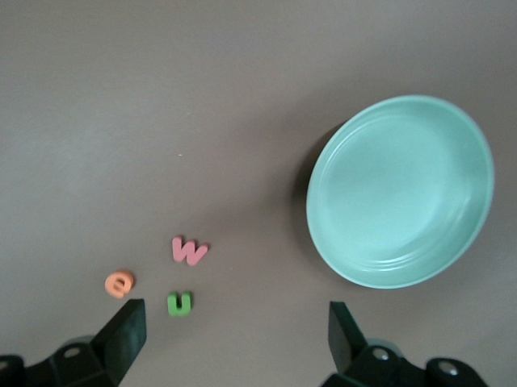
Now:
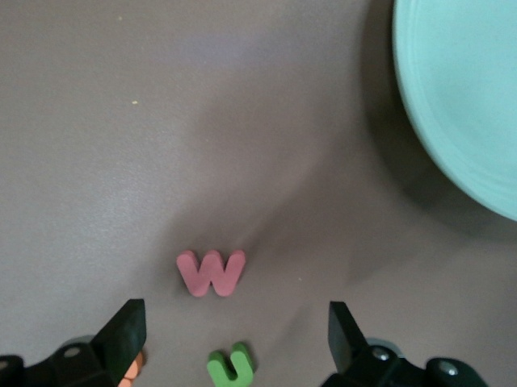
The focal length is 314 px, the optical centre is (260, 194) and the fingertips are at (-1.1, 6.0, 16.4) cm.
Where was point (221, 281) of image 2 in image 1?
[191, 257]
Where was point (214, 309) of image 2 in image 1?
[182, 269]
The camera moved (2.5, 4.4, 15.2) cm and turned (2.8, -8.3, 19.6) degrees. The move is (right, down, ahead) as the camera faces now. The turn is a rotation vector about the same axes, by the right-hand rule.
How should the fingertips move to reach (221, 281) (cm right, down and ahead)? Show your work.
Match in image 1: (191, 257)
Lens distortion: small
Without the rotation = (191, 257) rotated by (-2.8, 8.3, -19.6) degrees = (264, 284)
Shift in x = 264 - 221 = 43 px
Pixels from centre = 264 - 260 = 4 px
Depth = (focal length * move right - pixels from centre * move ahead) / shift = (314 * 2.5 - 4 * 15.2) / 43 = (785 - 60.8) / 43 = 724.2 / 43 = 16.8 cm
Right of the camera = (x - centre x) * depth / focal length = (221 - 260) * 16.8 / 314 = -2.1 cm
Down from the camera = (y - centre y) * depth / focal length = (281 - 194) * 16.8 / 314 = 4.7 cm
From the fingertips = (right, down, depth) - fingertips = (-2.1, 4.7, 16.8) - (-1.1, 6.0, 16.4) = (-1.0, -1.3, 0.4) cm
Between the fingers? maybe
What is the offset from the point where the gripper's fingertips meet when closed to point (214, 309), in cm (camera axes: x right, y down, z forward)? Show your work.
Match in image 1: (182, 269)
Lens distortion: small
Without the rotation = (182, 269) rotated by (-2.8, 8.3, -19.6) degrees = (259, 298)
Shift in x = 259 - 214 = 45 px
Pixels from centre = 259 - 260 = -1 px
Depth = (focal length * move right - pixels from centre * move ahead) / shift = (314 * 2.5 - (-1) * 15.2) / 45 = (785 - (-15.2)) / 45 = 800.2 / 45 = 17.8 cm
Right of the camera = (x - centre x) * depth / focal length = (214 - 260) * 17.8 / 314 = -2.6 cm
Down from the camera = (y - centre y) * depth / focal length = (309 - 194) * 17.8 / 314 = 6.5 cm
From the fingertips = (right, down, depth) - fingertips = (-2.6, 6.5, 17.8) - (-1.1, 6.0, 16.4) = (-1.5, 0.5, 1.4) cm
Between the fingers? maybe
